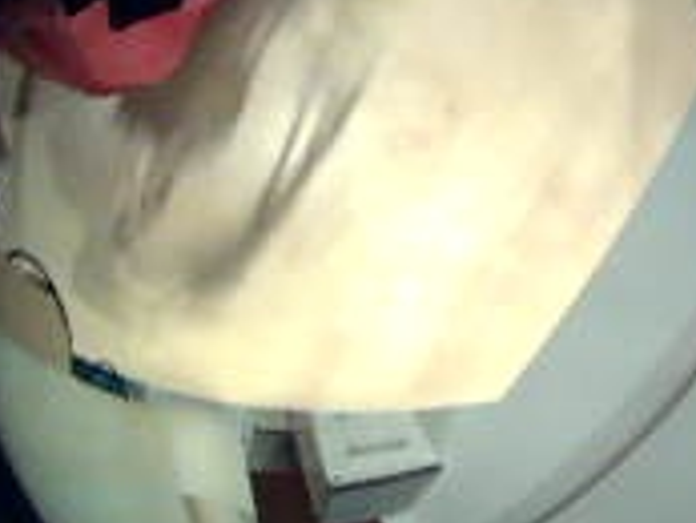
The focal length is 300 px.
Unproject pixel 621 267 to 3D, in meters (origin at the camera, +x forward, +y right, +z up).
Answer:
(0.527, 0.645, -0.039)

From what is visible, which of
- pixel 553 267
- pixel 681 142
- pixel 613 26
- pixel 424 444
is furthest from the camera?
pixel 424 444

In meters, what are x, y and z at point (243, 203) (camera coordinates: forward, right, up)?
(0.165, -0.056, 0.028)

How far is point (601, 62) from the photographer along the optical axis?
0.131m

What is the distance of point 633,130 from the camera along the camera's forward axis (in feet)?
0.541

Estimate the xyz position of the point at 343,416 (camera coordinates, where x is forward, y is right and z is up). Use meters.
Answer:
(1.047, -0.048, -0.528)

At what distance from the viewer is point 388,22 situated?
0.122 m

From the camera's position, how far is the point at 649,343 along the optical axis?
0.444 meters

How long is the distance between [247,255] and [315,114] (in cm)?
8.5

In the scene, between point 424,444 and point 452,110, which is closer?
point 452,110

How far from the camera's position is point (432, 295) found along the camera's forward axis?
22.3 cm

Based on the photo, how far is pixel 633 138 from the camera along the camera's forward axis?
17.0 centimetres

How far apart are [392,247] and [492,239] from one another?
0.078 m

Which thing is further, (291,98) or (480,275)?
(480,275)

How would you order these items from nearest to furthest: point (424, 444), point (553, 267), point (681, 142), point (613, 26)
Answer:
point (613, 26) → point (553, 267) → point (681, 142) → point (424, 444)

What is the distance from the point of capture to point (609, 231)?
22.9cm

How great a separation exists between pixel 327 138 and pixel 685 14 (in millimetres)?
351

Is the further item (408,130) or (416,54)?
(408,130)

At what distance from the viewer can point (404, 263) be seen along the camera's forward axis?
203 mm

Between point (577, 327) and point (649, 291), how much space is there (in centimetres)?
22.0

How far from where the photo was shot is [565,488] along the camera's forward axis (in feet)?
1.906

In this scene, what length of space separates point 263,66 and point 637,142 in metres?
0.306

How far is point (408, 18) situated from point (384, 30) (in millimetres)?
14
